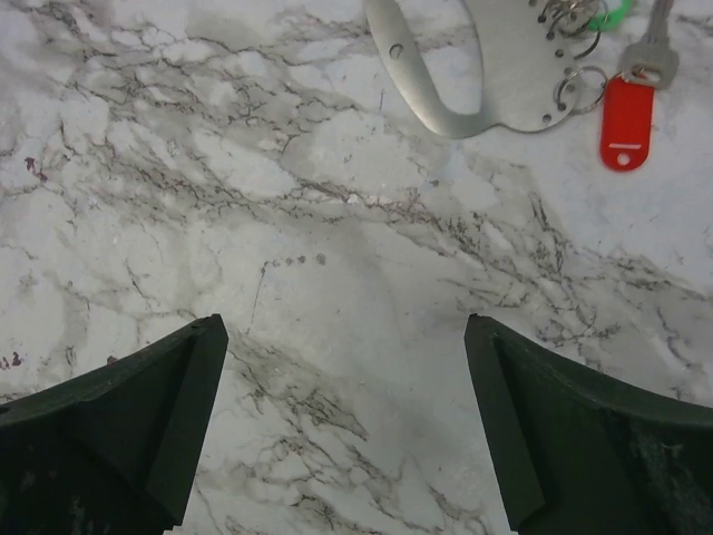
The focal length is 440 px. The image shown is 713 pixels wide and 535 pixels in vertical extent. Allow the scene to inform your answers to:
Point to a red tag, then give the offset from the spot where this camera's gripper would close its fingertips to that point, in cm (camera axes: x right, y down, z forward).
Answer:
[625, 120], offset (13.5, -9.2, 6.0)

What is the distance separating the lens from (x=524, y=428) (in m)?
0.100

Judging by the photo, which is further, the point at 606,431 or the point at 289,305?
the point at 289,305

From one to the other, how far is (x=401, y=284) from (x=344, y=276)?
0.032 m

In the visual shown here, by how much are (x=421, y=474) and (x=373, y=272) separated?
0.360ft

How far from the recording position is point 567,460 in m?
0.078

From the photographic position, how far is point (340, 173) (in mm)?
246

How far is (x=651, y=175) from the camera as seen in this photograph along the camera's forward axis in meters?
0.209

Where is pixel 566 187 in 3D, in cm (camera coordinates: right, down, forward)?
(10.4, -4.2, 21.8)

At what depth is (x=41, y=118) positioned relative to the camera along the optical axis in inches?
11.78

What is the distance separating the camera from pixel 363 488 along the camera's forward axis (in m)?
0.236

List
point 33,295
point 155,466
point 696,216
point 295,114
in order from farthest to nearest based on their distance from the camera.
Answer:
point 33,295
point 295,114
point 696,216
point 155,466

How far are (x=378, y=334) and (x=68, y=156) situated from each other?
0.794ft

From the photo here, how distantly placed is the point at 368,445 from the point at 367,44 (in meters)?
0.223

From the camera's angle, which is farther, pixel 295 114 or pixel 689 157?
pixel 295 114

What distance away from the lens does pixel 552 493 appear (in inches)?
3.35

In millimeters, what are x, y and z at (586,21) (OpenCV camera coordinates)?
(114, -125, 216)

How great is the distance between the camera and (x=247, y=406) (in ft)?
0.833

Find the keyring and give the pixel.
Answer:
(507,61)
